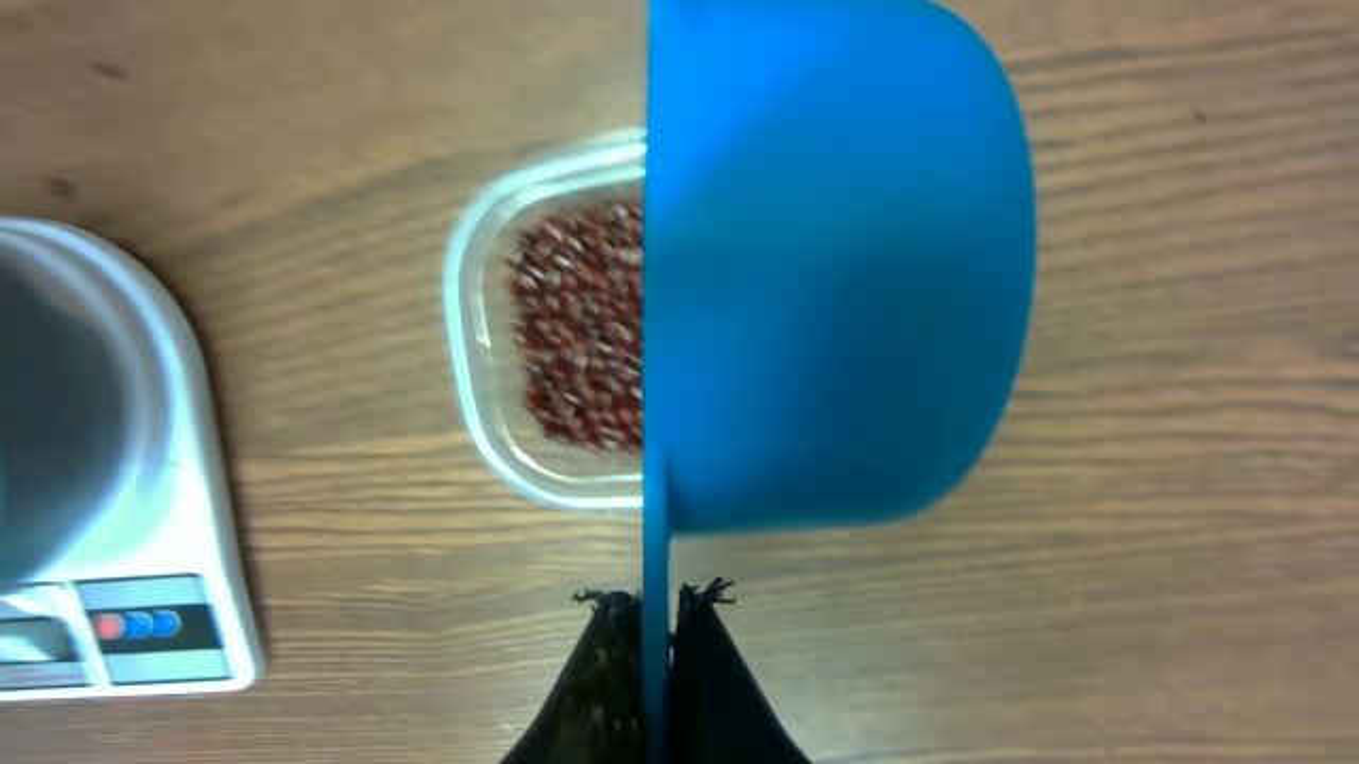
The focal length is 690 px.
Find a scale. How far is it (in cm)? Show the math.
Location: (124, 601)
Endpoints: (131, 257), (131, 695)
Apparent size = 695 − 257 = 438 px
Physical size ≈ 20.3 cm
Depth = focal length × physical size ÷ apparent size = 690 × 20.3 ÷ 438 = 32.0 cm
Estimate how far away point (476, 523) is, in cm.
30.7
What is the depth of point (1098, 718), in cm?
28.8
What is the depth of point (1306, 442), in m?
0.266
